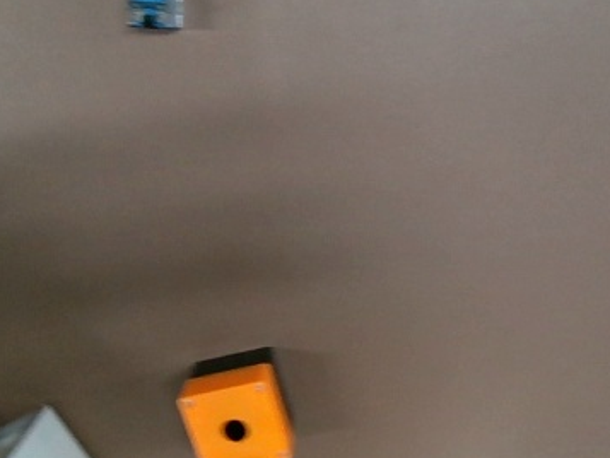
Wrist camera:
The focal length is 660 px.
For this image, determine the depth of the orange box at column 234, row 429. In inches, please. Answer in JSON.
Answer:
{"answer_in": 21.6}
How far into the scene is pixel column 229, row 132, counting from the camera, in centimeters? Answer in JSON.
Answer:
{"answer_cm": 53.3}
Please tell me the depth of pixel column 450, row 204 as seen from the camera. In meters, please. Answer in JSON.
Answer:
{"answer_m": 0.539}
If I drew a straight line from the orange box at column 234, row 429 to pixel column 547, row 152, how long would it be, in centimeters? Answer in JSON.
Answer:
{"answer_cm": 34.3}
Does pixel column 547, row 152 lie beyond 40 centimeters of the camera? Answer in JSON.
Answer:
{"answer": true}
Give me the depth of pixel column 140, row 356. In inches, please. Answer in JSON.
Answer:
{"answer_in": 23.3}
